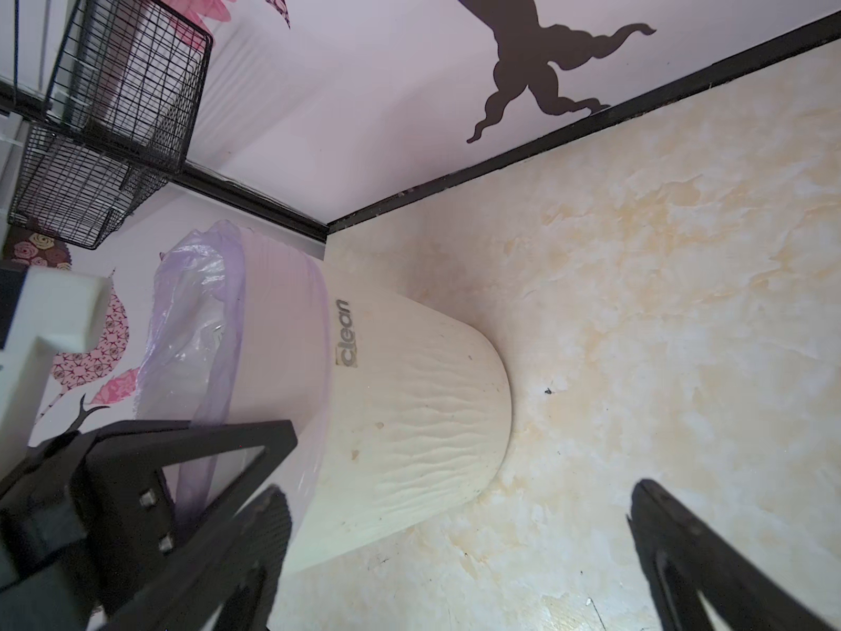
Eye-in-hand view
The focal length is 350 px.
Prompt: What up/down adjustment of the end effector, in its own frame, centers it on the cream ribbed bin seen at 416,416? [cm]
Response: Go 11.6 centimetres down.

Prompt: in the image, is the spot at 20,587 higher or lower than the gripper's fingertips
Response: In the image, the spot at 20,587 appears lower than the gripper's fingertips.

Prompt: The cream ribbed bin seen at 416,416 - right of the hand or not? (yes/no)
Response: No.

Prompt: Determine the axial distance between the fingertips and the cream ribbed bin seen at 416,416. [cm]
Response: Estimated 15.0 centimetres.

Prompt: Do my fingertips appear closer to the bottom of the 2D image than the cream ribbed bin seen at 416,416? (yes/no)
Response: Yes.

